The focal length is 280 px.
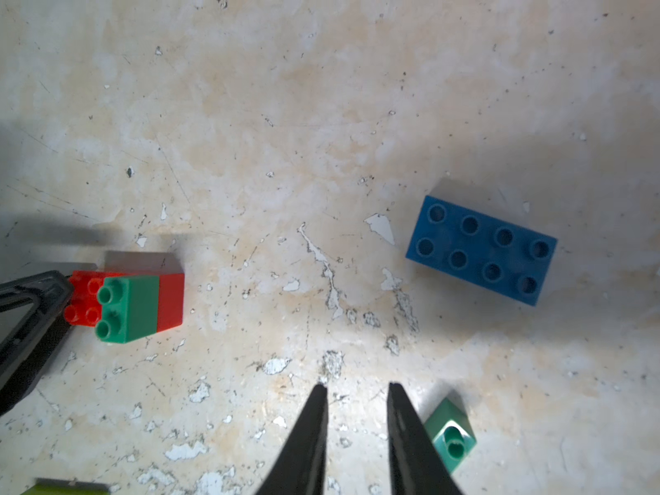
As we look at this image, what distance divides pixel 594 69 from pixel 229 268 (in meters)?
0.23

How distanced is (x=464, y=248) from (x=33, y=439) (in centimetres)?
31.3

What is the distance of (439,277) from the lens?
0.491 feet

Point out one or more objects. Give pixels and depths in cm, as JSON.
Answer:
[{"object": "bigger brick", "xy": [171, 299], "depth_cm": 17.8}, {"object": "small brick", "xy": [129, 308], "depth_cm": 15.2}, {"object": "loose dark-green brick", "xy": [451, 433], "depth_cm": 13.1}]

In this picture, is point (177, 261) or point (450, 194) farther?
point (177, 261)

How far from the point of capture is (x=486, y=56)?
0.14 m

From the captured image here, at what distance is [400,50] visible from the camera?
0.16m

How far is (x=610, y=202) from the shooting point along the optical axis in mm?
130

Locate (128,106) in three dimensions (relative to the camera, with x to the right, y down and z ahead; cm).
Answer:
(-13.9, -9.1, 20.0)

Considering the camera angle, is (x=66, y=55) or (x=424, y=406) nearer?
(x=424, y=406)

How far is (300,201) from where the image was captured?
6.66 inches

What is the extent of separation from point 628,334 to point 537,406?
55 mm

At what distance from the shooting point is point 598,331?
13.1cm

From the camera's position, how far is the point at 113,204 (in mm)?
202

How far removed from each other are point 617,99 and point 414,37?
0.358 ft

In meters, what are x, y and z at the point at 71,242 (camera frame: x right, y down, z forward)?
(-0.182, -0.004, 0.210)

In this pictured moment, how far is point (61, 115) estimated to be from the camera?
21.4cm

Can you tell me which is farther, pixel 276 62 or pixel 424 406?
pixel 276 62
